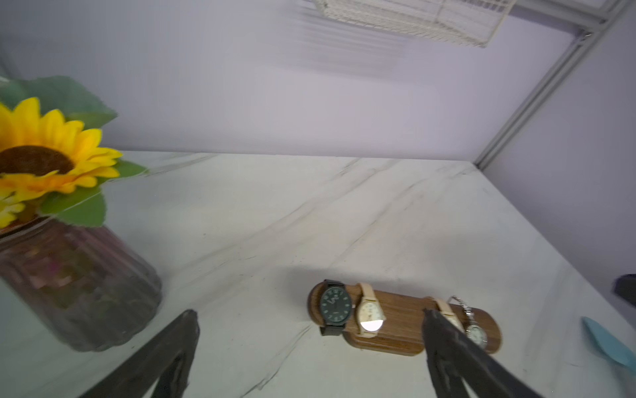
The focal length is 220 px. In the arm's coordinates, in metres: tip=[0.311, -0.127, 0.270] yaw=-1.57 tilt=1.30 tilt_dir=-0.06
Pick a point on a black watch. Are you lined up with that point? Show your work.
Black watch: at (335, 306)
Where the gripper would land if lowered straight down: below the image
Error right in the image ≈ 0.059 m
Error up in the image ≈ 0.076 m
Image right, in the arm's axes = (cos(yaw), sin(yaw)) = (cos(-1.57), sin(-1.57)) = (0.001, -1.000)
Image up, in the arm's axes = (-sin(yaw), cos(yaw)) = (1.000, 0.001)
Move = error right · image right + error up · image up = 0.059 · (0.001, -1.000) + 0.076 · (1.000, 0.001) = (0.076, -0.059) m
New position = tip + move = (0.311, -0.127) + (0.076, -0.059) = (0.387, -0.186) m
Length of the move = √(0.076² + (-0.059)²) = 0.096 m
Lined up (within 0.02 m)? 0.096 ≥ 0.02, so no
